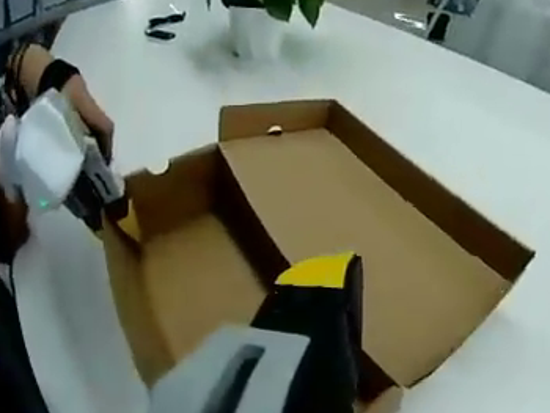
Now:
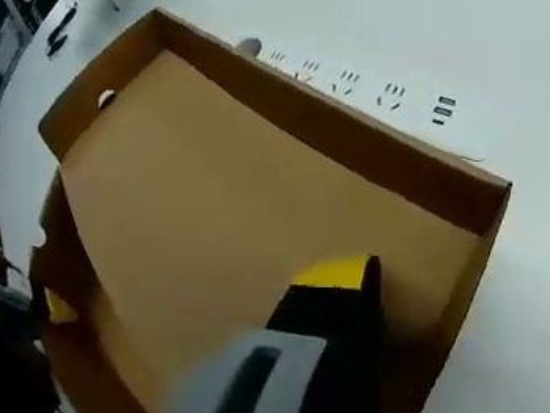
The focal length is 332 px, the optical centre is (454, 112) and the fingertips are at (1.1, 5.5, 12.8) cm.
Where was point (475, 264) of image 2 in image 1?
[497, 294]
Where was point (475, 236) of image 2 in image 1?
[503, 279]
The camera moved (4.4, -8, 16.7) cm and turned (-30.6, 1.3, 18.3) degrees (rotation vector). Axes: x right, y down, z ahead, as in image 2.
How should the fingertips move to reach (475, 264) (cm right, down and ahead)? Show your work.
Same point in image 1: (497, 294)
Lens distortion: too large to triangulate
Depth ≈ 12.0 cm
Right of the camera ≈ 0.8 cm
Down from the camera ≈ 5.9 cm
Offset = (right, down, depth) − fingertips = (0.8, 5.9, 12.0) − (1.1, 5.5, 12.8) = (-0.3, 0.4, -0.8) cm
Would the fingertips close on that exact spot? yes
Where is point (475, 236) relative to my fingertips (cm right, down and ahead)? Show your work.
Same point in image 1: (503, 279)
Lens distortion: too large to triangulate
Depth ≈ 14.0 cm
Right of the camera ≈ 0.9 cm
Down from the camera ≈ 5.5 cm
Offset = (right, down, depth) − fingertips = (0.9, 5.5, 14.0) − (1.1, 5.5, 12.8) = (-0.2, 0.0, 1.2) cm
Would the fingertips close on that exact spot? maybe
